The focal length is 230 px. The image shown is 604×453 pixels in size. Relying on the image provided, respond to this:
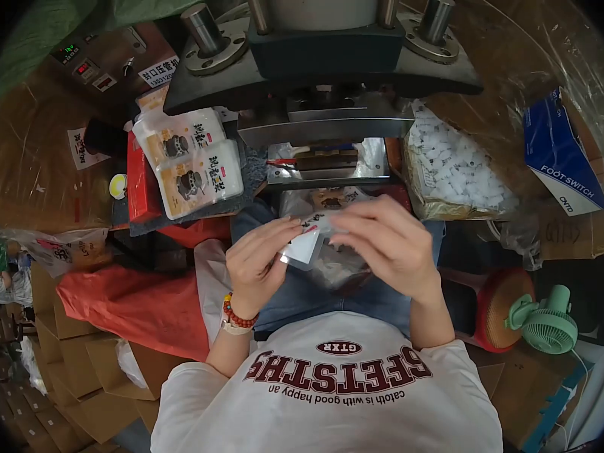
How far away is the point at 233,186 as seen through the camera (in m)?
0.409

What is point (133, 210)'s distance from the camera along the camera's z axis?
37.5 cm

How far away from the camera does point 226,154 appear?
408mm

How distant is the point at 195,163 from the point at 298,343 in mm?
367

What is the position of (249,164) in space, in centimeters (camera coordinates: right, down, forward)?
(-9.9, -11.5, 41.7)

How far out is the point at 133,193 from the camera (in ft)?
1.247

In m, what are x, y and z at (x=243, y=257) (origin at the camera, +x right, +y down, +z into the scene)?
(-0.064, 0.033, 0.248)

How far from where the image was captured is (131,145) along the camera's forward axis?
1.294 ft

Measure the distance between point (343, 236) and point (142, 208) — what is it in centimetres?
38.6

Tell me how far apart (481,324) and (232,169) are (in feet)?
2.945

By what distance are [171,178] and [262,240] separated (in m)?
0.283

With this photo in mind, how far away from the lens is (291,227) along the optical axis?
0.883 feet

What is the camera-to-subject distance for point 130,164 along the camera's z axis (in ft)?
1.285

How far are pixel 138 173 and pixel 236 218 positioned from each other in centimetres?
26.9

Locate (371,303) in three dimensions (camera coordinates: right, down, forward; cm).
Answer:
(16.7, 18.3, 51.7)

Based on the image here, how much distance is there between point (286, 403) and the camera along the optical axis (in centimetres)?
18.7

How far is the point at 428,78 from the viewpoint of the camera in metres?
0.123

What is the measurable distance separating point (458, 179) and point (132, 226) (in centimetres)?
67.3
